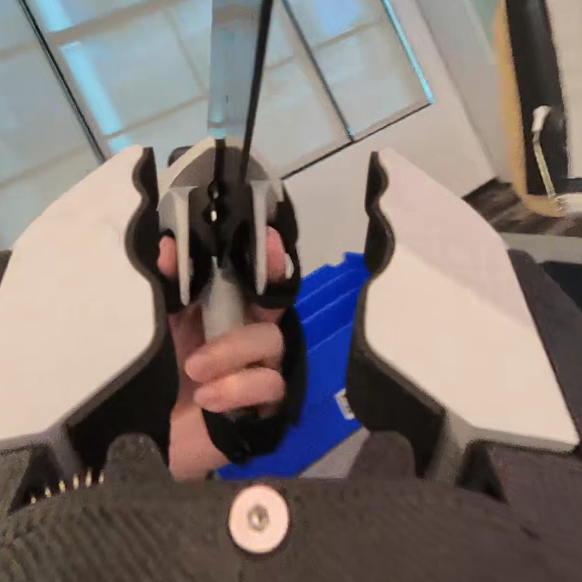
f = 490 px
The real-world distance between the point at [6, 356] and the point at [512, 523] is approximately 6.7 centimetres.
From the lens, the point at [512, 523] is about 5.8 centimetres away.
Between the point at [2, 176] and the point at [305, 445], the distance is 278.3 centimetres.
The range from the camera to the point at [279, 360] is 27.2 centimetres.
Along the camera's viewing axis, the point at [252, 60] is 9.3 centimetres out.
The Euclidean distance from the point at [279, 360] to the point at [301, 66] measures 324.9 centimetres.
